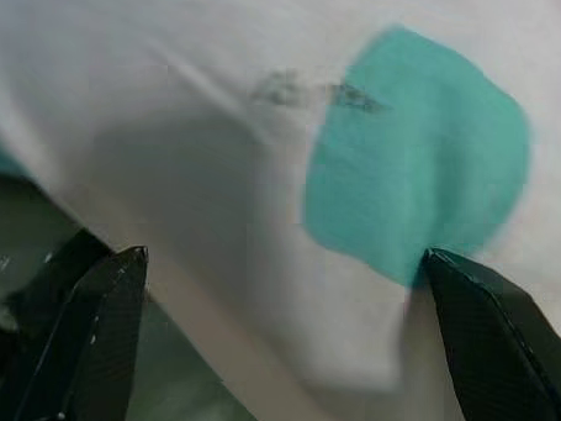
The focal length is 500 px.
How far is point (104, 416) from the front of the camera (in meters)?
0.078

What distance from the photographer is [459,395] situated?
0.098 m

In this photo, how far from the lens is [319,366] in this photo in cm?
10.5

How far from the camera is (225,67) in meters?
0.102

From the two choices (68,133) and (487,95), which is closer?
(487,95)

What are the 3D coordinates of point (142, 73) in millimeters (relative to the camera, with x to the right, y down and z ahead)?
(-31, -30, 109)

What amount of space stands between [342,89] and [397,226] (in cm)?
2.9

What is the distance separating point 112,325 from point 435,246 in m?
0.065

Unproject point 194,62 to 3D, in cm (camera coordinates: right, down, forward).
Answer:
(-1.8, -3.1, 10.4)

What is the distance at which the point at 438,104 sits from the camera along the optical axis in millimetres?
98

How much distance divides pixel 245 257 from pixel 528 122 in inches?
2.41

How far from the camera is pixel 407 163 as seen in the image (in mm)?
99

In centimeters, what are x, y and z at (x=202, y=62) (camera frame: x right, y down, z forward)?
(-1.6, -3.1, 10.3)

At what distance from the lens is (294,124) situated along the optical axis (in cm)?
9.9

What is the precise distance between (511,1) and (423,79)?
0.79 inches

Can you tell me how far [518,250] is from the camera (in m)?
0.108

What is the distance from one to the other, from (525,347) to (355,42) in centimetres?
6.0

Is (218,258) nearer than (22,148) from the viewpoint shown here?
Yes

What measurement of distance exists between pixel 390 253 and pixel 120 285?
0.171ft

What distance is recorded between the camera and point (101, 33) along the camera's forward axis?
0.375 feet
